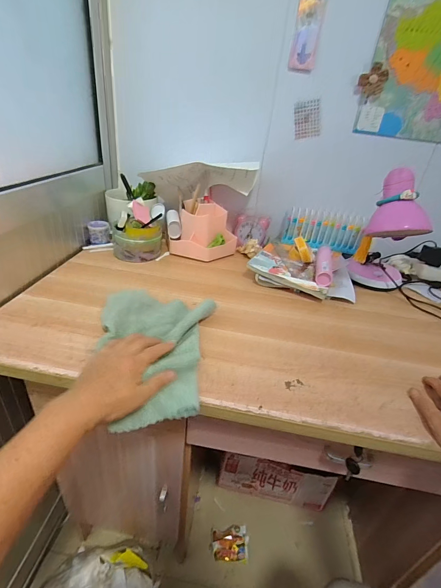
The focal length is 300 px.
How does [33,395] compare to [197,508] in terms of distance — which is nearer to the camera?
[33,395]

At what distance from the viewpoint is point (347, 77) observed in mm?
679

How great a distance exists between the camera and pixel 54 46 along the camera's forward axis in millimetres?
574

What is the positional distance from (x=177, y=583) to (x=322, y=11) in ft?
4.524

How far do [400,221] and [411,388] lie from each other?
310 millimetres

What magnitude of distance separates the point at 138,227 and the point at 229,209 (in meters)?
0.270

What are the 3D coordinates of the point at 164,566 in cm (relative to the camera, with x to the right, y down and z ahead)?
(-14.7, 71.2, 79.1)

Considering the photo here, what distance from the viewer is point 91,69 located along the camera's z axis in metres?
0.692

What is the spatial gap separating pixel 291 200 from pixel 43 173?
1.955 ft

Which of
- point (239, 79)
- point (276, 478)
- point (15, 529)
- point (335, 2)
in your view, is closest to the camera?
point (15, 529)

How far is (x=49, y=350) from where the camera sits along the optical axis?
1.491ft

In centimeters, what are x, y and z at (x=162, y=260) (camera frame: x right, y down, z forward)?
(-14.3, -8.2, 74.2)

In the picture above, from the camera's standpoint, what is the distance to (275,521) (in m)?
0.938

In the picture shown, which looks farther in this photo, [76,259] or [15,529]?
[76,259]

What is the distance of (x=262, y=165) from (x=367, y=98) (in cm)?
27.4

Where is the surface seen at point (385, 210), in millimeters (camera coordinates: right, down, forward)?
(322, -163, 589)

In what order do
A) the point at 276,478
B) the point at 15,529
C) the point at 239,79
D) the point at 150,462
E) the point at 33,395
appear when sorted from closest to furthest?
the point at 15,529 → the point at 33,395 → the point at 150,462 → the point at 239,79 → the point at 276,478

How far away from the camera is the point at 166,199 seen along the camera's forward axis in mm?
886

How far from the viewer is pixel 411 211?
55.5 cm

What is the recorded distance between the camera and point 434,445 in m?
0.381

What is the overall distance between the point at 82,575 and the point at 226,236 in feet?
2.883

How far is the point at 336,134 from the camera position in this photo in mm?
737

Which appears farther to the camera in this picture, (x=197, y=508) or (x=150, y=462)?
(x=197, y=508)
